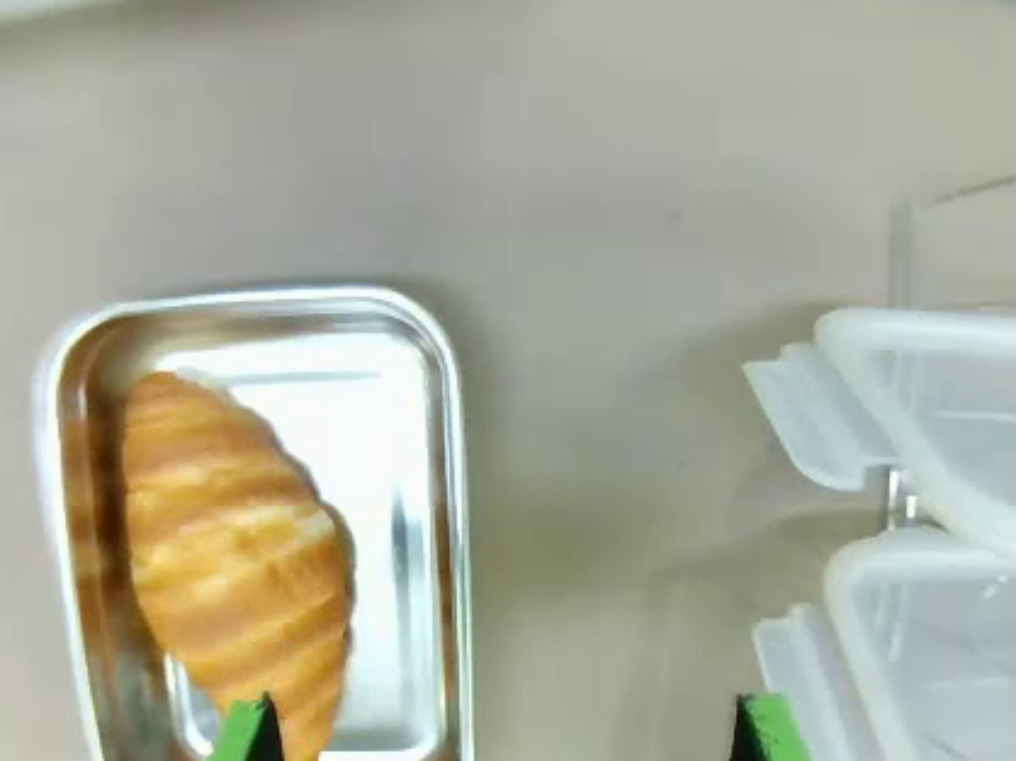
| the croissant at column 241, row 555 breadth | 7.0 centimeters. |
| the croissant at column 241, row 555 maximum length | 11.6 centimeters. |
